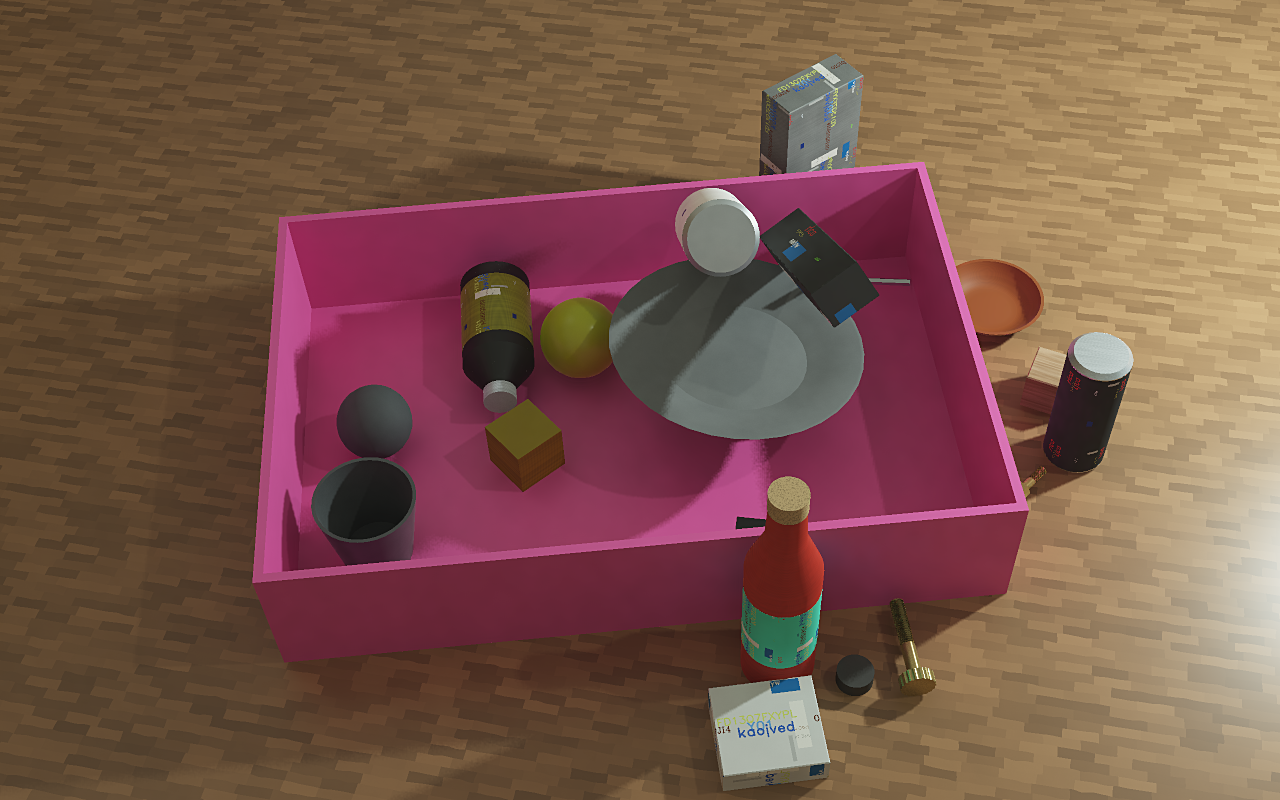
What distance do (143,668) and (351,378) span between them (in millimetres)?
334

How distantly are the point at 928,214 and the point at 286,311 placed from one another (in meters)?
0.586

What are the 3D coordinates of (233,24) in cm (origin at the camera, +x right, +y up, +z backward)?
(-47.0, 43.4, -185.1)

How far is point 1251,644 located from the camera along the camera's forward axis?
1.296 m

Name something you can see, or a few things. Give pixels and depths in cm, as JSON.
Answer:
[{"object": "can", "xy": [717, 232], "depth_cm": 135.1}]

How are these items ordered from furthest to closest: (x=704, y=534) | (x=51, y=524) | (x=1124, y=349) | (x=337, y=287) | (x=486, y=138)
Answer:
(x=486, y=138)
(x=337, y=287)
(x=51, y=524)
(x=1124, y=349)
(x=704, y=534)

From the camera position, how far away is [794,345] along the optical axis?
1.429 meters

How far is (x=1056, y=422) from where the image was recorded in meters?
1.378

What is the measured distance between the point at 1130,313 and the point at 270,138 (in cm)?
91.0

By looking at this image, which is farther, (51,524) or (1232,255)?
(1232,255)

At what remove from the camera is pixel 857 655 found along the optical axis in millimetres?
1285

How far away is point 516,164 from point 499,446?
1.344ft

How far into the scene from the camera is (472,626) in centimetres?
129.7

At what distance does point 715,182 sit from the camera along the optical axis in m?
1.484

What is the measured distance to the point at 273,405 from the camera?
133.1 cm

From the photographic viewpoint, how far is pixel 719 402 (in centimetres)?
137.6

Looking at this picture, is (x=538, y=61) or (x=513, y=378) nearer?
(x=513, y=378)

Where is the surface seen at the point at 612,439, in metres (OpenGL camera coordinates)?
(-0.025, -0.036, -1.445)
